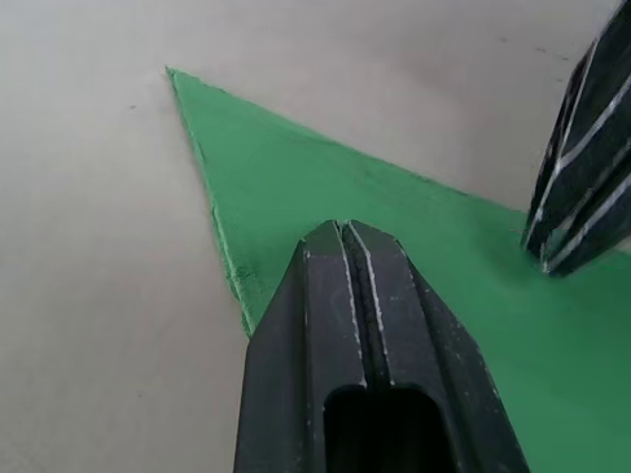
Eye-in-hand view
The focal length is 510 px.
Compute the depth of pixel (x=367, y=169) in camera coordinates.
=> 0.116 m
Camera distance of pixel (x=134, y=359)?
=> 0.098 m
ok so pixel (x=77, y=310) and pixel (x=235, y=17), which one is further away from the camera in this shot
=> Pixel (x=235, y=17)
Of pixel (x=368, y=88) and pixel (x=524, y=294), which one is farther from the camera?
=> Pixel (x=368, y=88)
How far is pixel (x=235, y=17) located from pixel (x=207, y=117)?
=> 0.042 m
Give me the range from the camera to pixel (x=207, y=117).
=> 0.125 m
